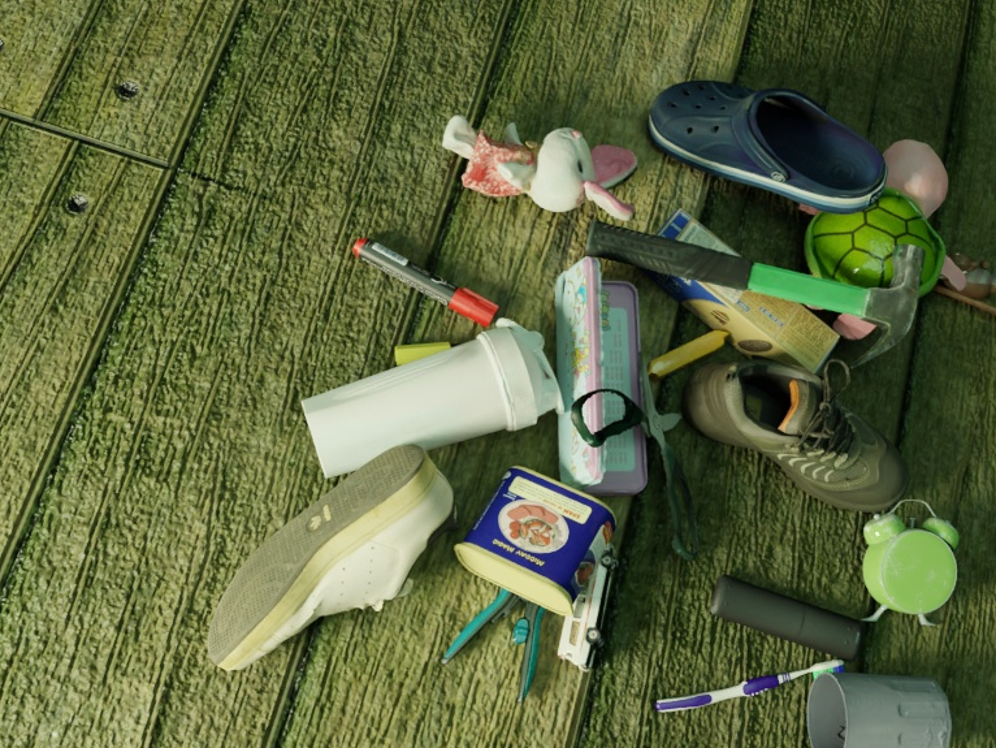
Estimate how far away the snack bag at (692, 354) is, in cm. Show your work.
Opposite edges: (647, 374), (727, 332)
True span across the view ~ 8.8 cm
Span in the image = sqrt((727 - 647)**2 + (374 - 332)**2) = 90 px
Focal length ~ 1190 px
Depth = focal length * true span / span in the image = 1190 * 8.8 / 90 = 116.4 cm
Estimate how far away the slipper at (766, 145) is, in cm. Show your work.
Opposite edges: (651, 102), (886, 180)
True span across the view ~ 24.7 cm
Span in the image = sqrt((886 - 651)**2 + (180 - 102)**2) = 248 px
Depth = focal length * true span / span in the image = 1190 * 24.7 / 248 = 118.5 cm
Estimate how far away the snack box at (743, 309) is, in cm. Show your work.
Opposite edges: (658, 232), (824, 363)
True span across the view ~ 20.9 cm
Span in the image = sqrt((824 - 658)**2 + (363 - 232)**2) = 211 px
Depth = focal length * true span / span in the image = 1190 * 20.9 / 211 = 117.9 cm
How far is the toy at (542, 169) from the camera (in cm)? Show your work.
Opposite edges: (443, 146), (635, 167)
True span across the view ~ 18.8 cm
Span in the image = sqrt((635 - 443)**2 + (167 - 146)**2) = 193 px
Depth = focal length * true span / span in the image = 1190 * 18.8 / 193 = 115.9 cm
